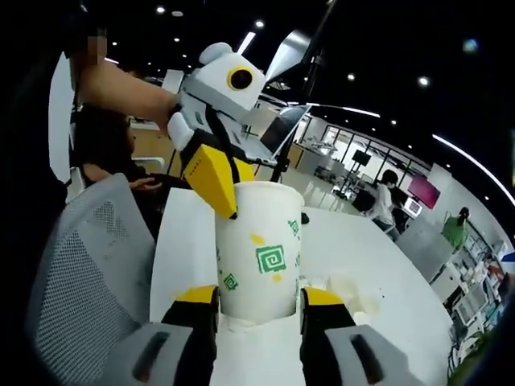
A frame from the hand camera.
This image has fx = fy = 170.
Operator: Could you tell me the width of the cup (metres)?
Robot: The breadth of the cup is about 0.054 m.
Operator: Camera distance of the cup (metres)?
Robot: Seen from the camera, the cup lies at a depth of 0.097 m.
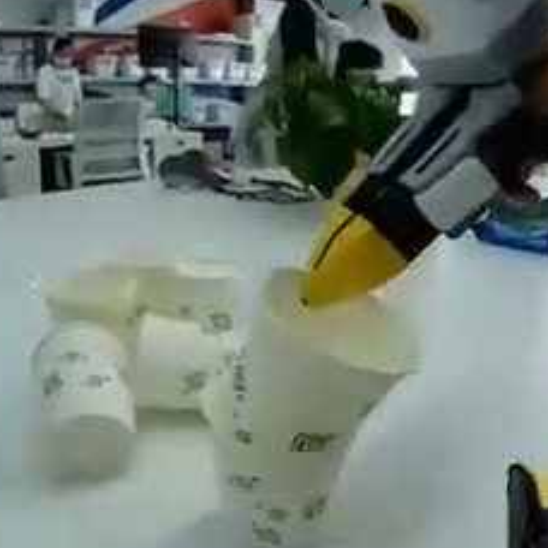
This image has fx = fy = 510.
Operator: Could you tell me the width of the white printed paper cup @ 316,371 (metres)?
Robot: The breadth of the white printed paper cup @ 316,371 is about 0.061 m.
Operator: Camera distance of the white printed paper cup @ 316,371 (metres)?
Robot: Seen from the camera, the white printed paper cup @ 316,371 lies at a depth of 0.185 m.
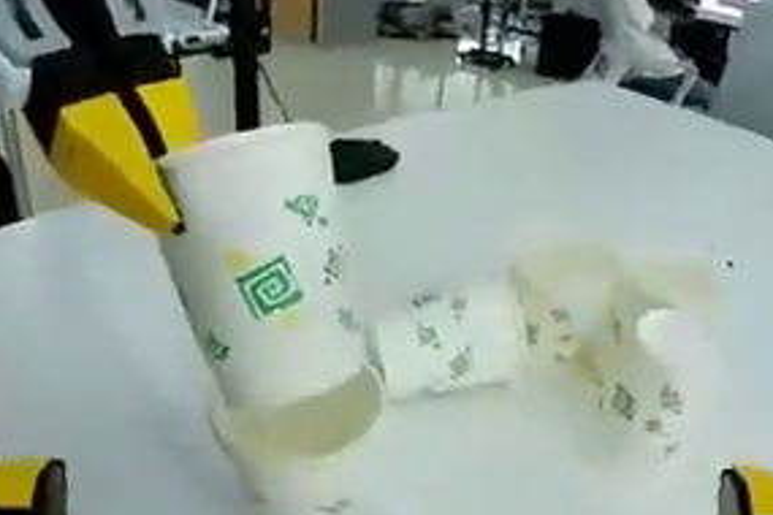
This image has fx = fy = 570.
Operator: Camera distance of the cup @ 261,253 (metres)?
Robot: Seen from the camera, the cup @ 261,253 lies at a depth of 0.169 m.
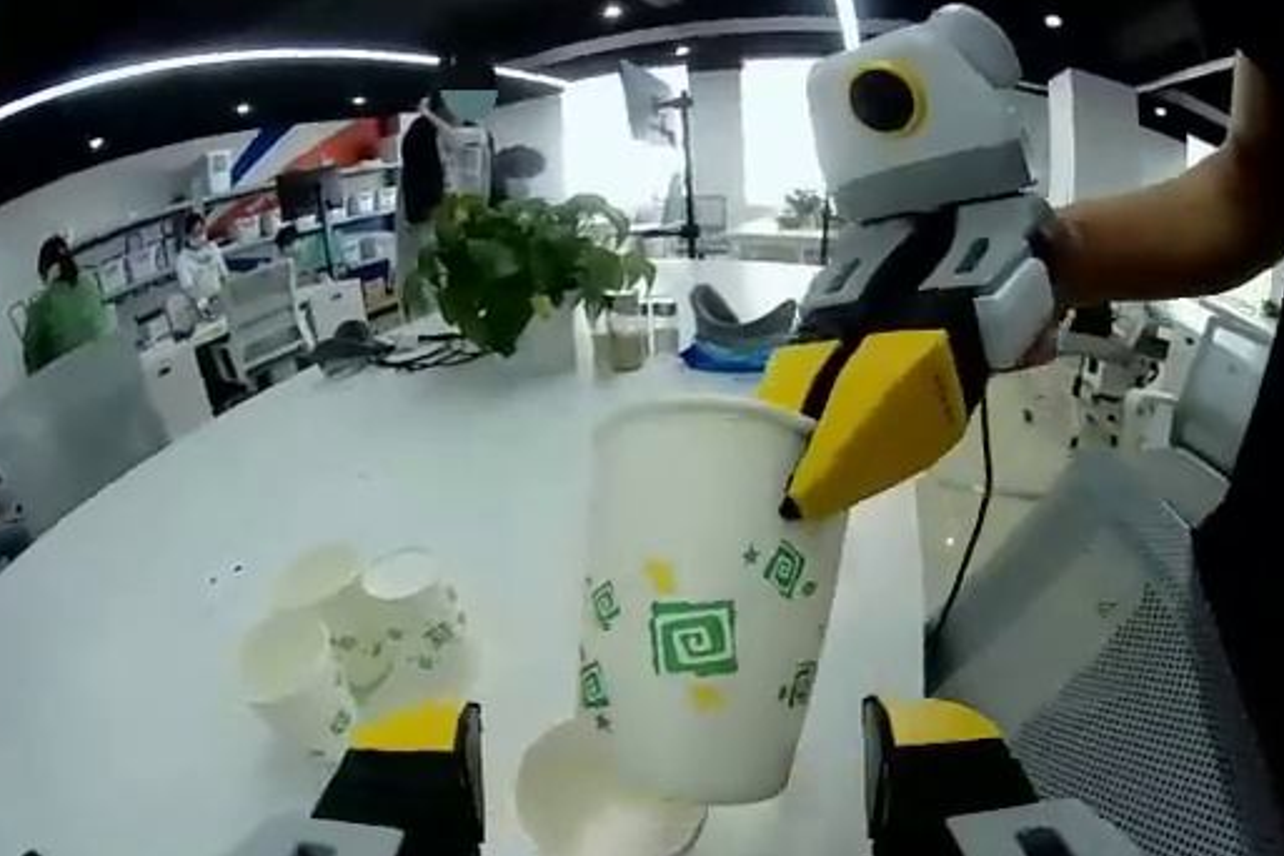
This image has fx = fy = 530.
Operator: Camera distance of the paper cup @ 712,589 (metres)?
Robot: Seen from the camera, the paper cup @ 712,589 lies at a depth of 0.098 m.
